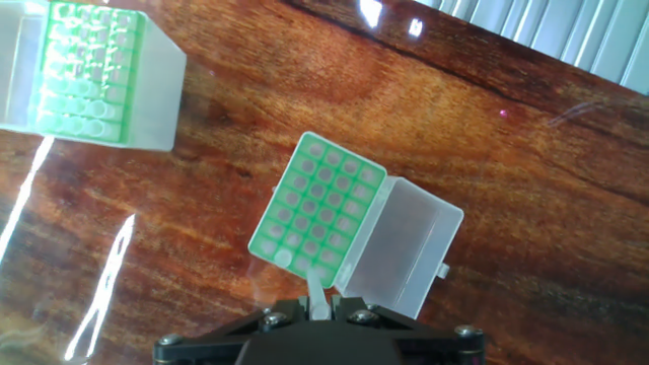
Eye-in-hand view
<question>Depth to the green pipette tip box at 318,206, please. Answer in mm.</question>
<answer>About 420 mm from the camera.</answer>
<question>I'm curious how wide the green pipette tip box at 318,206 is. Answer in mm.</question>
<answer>My estimate is 84 mm.</answer>
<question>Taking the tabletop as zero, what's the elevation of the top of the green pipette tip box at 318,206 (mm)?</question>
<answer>It reaches 136 mm.</answer>
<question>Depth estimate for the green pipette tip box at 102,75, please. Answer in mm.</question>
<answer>I'd say 413 mm.</answer>
